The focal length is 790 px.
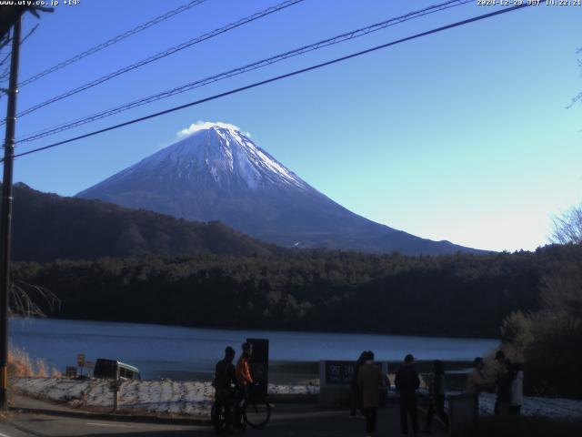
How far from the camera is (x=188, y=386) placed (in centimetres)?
2170

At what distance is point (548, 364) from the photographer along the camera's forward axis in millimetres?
26328

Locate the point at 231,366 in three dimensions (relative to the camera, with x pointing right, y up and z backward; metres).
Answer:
(-1.00, -2.48, -13.23)

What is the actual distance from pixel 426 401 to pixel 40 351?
29.8m

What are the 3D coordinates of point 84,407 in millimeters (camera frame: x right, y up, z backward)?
(-4370, -3986, -16656)

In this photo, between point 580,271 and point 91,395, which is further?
point 580,271

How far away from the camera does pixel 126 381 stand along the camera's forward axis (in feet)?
74.8

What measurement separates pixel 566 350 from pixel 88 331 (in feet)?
149

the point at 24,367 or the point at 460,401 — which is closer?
the point at 460,401

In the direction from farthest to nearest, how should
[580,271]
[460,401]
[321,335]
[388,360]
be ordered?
[321,335] > [388,360] > [580,271] > [460,401]

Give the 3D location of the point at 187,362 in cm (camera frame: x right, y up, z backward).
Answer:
(-548, -765, -4184)

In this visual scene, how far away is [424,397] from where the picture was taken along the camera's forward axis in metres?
18.2

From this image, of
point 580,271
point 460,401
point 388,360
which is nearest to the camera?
point 460,401

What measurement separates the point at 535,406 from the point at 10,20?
1375 centimetres

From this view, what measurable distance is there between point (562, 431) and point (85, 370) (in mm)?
22245

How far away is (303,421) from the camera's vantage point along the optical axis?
15594 millimetres

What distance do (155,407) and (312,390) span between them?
5.57 metres

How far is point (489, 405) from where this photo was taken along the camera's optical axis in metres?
17.2

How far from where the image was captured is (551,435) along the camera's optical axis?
10250 mm

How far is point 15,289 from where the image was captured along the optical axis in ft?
69.1

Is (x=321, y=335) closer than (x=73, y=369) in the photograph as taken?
No

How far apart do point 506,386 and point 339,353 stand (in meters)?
41.0

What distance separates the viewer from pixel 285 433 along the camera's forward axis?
13.6 m
